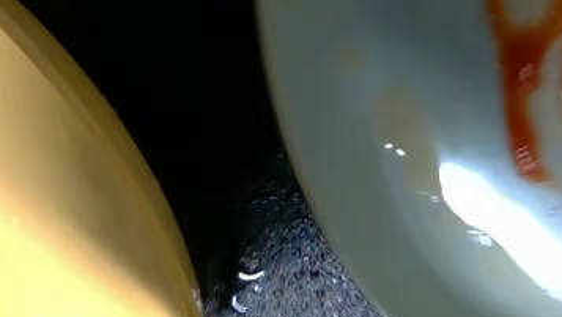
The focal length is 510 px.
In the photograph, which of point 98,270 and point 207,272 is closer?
point 98,270

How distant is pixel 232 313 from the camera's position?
0.375 feet

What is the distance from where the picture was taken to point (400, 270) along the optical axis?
0.108 metres

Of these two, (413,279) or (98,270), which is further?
(413,279)

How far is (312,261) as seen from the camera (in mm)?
109

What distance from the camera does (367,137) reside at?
9.9cm

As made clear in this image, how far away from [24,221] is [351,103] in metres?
0.063

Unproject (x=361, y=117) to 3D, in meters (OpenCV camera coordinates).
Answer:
(0.014, -0.007, 0.098)

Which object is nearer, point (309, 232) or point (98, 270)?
point (98, 270)

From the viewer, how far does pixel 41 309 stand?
89 millimetres

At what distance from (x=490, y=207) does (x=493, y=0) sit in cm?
3.7

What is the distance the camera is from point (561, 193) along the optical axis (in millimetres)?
102

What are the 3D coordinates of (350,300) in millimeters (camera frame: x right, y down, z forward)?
(15, 31, 112)

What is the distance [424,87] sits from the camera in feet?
0.314

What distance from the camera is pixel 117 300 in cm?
8.7

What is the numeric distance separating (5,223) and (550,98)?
0.320 feet

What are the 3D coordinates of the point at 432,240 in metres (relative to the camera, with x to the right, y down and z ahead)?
(0.029, 0.016, 0.106)

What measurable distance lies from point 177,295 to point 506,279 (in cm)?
6.6

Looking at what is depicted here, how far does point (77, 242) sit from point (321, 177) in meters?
0.048

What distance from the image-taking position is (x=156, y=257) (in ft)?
0.280

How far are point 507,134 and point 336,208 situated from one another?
0.033 metres
